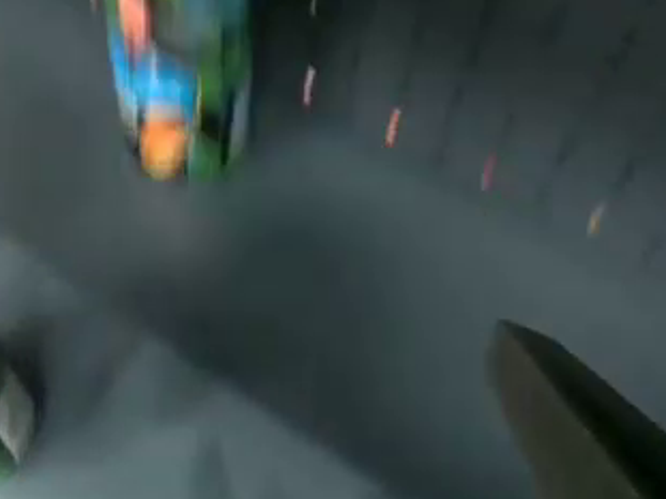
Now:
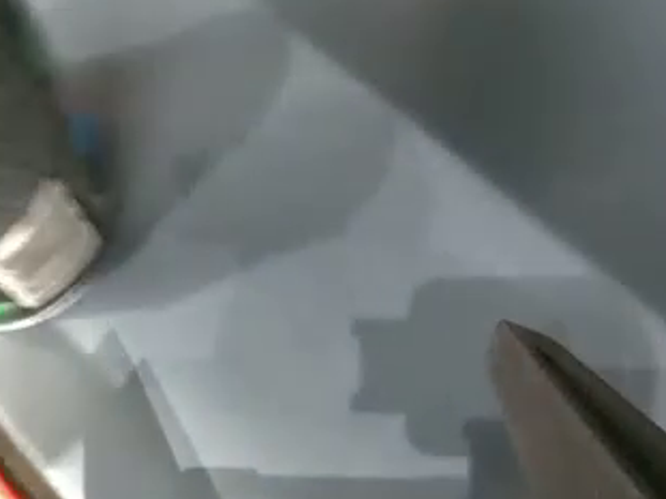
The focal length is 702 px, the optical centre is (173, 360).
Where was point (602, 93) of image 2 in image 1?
[301, 309]
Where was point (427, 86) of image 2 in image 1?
[194, 315]
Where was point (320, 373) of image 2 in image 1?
out of view
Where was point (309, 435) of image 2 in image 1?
out of view
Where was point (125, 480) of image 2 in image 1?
out of view
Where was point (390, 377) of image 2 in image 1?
out of view
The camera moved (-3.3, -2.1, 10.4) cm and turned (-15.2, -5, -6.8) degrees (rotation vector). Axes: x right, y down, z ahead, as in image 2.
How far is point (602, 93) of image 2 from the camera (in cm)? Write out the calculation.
Same point in image 1: (301, 309)
Lens distortion: small
With the camera's turn undone = (301, 309) rotated by (15.2, 5, 6.8) degrees = (392, 132)
Disparity in x = 392 − 602 = -210 px
Pixels from centre = 392 − 173 = 219 px
Depth = (focal length × move right − pixels from centre × move ahead) / disparity = (702 × (-3.3) − 219 × 10.4) / (-210) = (-2316.6 − 2277.6) / (-210) = -4594.2 / (-210) = 21.9 cm
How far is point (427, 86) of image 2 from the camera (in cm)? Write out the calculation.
Same point in image 1: (194, 315)
Lens distortion: small
With the camera's turn undone = (194, 315) rotated by (15.2, 5, 6.8) degrees = (276, 126)
Disparity in x = 276 − 427 = -151 px
Pixels from centre = 276 − 173 = 103 px
Depth = (focal length × move right − pixels from centre × move ahead) / disparity = (702 × (-3.3) − 103 × 10.4) / (-151) = (-2316.6 − 1071.2) / (-151) = -3387.8 / (-151) = 22.4 cm
